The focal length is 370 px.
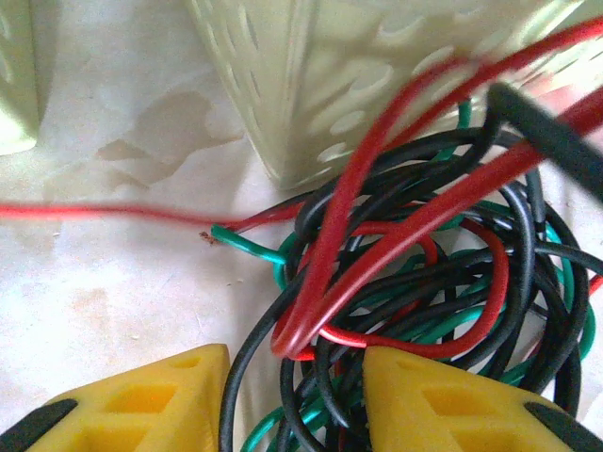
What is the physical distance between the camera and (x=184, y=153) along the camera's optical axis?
0.122m

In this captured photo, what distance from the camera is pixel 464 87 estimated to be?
0.286 feet

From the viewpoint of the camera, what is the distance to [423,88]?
0.081m

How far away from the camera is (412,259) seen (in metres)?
0.109

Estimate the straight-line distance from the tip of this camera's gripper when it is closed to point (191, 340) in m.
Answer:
0.032

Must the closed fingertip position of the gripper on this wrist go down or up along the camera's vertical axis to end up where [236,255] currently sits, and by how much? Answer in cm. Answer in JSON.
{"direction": "up", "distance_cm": 2.6}

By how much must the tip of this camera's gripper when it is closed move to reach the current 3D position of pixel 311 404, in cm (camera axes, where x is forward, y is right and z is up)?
(-0.2, 0.3, -0.9)

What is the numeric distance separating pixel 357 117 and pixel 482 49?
2.9 centimetres

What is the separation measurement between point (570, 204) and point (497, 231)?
0.057 metres

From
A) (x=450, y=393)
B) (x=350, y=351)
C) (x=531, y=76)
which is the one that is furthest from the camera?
(x=531, y=76)

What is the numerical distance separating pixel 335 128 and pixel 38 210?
92mm

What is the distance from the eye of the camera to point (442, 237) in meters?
0.117

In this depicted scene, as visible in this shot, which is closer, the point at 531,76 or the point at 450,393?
the point at 450,393

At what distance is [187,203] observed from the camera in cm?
11.7

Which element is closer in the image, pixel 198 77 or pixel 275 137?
pixel 275 137

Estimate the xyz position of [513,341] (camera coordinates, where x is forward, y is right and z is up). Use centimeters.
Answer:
(9.5, 5.6, -2.9)

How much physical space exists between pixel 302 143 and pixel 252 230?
38mm

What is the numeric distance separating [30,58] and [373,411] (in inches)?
5.75

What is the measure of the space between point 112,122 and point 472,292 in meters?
0.121

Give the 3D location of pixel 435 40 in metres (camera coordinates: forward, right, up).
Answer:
(0.067, 0.026, 0.034)

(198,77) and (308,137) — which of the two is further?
(198,77)

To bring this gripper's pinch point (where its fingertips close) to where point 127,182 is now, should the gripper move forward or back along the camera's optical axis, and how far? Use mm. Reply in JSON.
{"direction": "forward", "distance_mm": 23}

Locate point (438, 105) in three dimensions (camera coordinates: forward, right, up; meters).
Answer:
(0.092, 0.036, 0.031)

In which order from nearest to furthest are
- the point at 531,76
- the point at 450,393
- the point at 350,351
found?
the point at 450,393
the point at 350,351
the point at 531,76

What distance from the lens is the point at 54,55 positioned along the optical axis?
0.127 metres

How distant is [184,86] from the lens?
0.129 m

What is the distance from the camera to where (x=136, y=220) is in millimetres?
113
